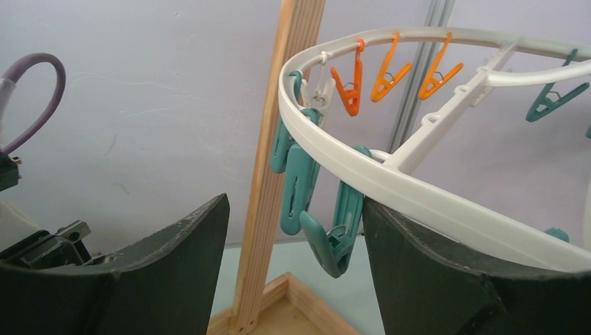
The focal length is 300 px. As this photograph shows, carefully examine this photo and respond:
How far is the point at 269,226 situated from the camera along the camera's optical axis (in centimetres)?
40.2

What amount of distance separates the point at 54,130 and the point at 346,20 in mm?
563

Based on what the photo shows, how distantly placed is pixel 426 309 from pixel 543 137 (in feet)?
1.763

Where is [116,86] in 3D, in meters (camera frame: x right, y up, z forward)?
(-0.314, 0.139, 0.514)

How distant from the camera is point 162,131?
57.2 cm

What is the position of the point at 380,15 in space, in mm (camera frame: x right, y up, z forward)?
(164, 301, 590)

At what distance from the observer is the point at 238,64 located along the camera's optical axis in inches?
21.89

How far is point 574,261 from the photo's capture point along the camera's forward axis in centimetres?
8.7

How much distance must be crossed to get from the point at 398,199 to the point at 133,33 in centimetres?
53.3

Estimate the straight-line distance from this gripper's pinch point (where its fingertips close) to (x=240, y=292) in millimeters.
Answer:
329

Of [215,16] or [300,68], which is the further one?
[215,16]

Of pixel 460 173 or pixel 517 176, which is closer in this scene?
pixel 517 176

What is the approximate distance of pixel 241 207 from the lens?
706 mm

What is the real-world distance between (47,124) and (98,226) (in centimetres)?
22.7

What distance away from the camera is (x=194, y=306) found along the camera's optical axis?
0.325 feet

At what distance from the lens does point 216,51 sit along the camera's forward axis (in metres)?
0.535

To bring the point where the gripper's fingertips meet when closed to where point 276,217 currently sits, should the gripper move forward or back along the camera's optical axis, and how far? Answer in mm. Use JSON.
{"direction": "forward", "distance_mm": 254}

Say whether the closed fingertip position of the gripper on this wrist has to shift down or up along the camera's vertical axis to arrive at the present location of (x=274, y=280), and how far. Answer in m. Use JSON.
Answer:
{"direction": "down", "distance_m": 0.184}

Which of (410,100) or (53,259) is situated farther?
(410,100)

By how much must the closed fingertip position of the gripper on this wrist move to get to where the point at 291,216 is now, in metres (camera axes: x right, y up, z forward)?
(-0.002, -0.010, 0.019)

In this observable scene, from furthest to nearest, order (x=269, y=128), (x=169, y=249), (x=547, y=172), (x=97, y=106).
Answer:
(x=97, y=106) > (x=547, y=172) > (x=269, y=128) > (x=169, y=249)

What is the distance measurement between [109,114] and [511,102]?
0.703 m

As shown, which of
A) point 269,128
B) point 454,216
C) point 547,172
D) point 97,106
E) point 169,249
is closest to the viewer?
point 169,249

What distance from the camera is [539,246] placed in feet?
0.301

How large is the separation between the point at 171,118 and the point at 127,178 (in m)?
0.154

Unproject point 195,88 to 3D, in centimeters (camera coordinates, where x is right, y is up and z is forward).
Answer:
(-19.0, 14.6, 55.4)

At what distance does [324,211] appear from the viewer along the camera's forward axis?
0.798 m
